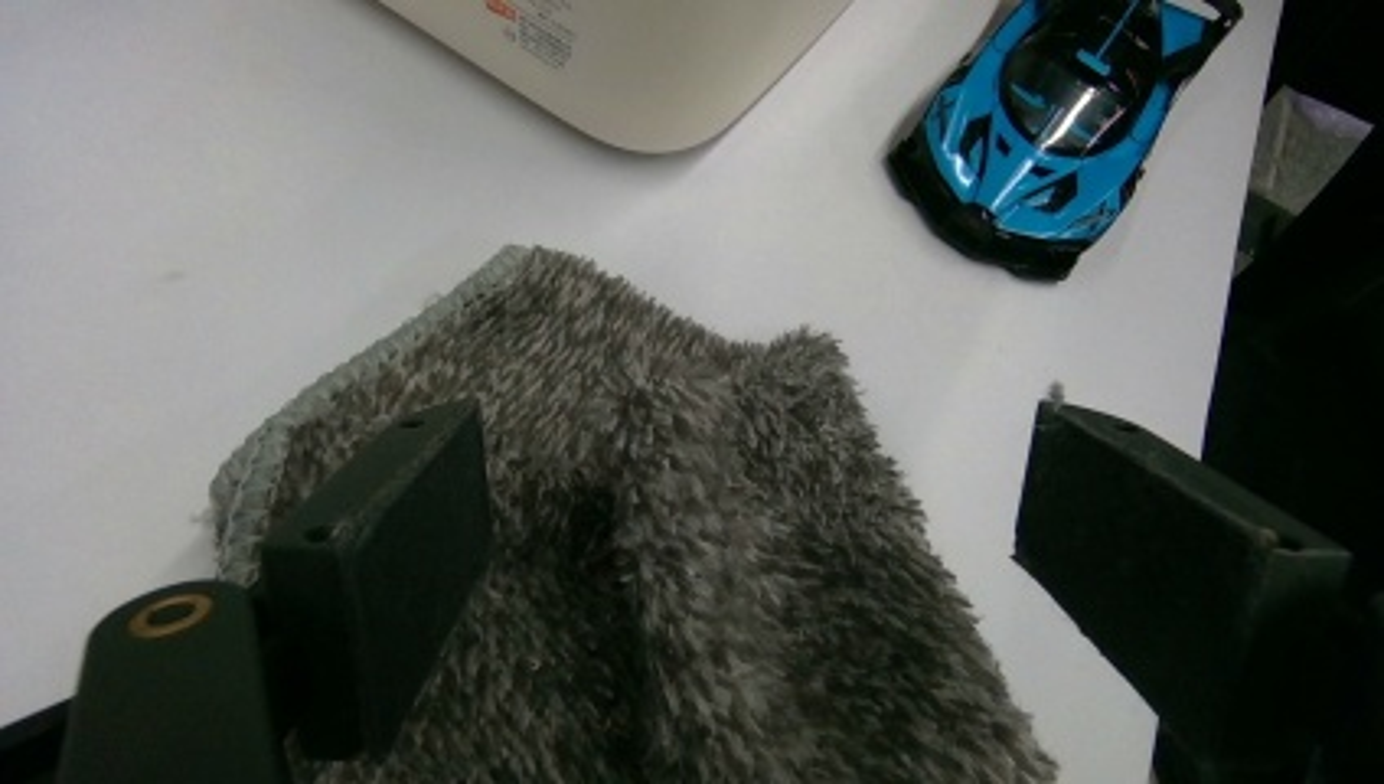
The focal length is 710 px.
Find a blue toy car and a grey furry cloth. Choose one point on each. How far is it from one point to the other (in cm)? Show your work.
Blue toy car: pixel (1016, 164), depth ≈ 21.1 cm
Grey furry cloth: pixel (719, 628), depth ≈ 9.3 cm
Gap in the image plane ≈ 13.6 cm
Depth gap = 21.1 - 9.3 = 11.8 cm
Straight-line distance = √(gap in the image plane² + depth gap²) = √(13.6² + 11.8²) = 18.0 cm
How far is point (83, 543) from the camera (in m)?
0.139
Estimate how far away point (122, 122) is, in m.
0.181
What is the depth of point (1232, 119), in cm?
28.0
